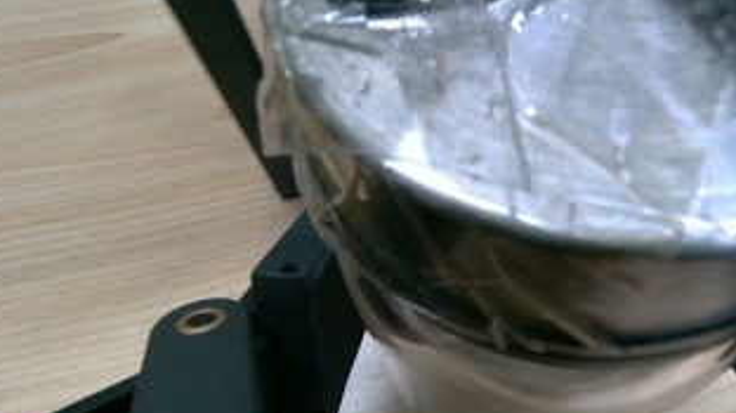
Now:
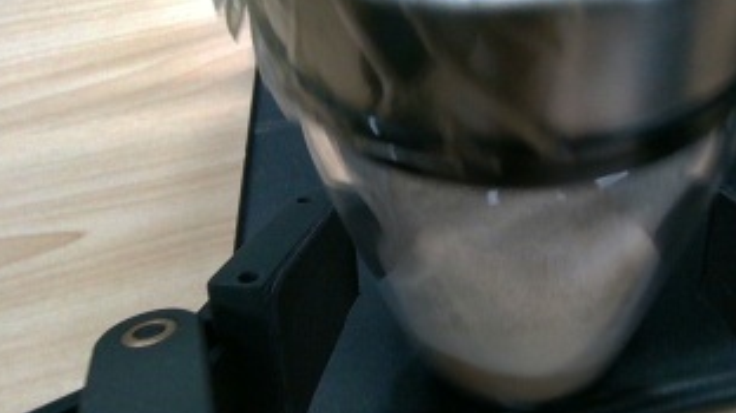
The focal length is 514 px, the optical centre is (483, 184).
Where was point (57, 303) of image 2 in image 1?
[111, 78]
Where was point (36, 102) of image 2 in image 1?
out of view
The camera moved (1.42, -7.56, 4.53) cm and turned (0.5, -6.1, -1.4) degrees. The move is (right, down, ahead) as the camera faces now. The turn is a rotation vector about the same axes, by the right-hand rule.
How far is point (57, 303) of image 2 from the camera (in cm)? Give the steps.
In image 1: (111, 78)
Lens distortion: small
With the camera's turn undone = (111, 78) rotated by (-0.5, 6.1, 1.4) degrees = (192, 82)
Shift in y = 82 − 303 = -221 px
Pixels from centre = 82 − 184 = -102 px
Depth = (focal length × move down − pixels from centre × move ahead) ÷ shift = (514 × (-7.56) − (-102) × 4.53) ÷ (-221) = (-3885.84 − (-462.06)) ÷ (-221) = -3423.78 ÷ (-221) = 15.5 cm
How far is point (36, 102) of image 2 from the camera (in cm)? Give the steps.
In image 1: out of view, so can't triangulate
Depth by eye ≈ 20.4 cm
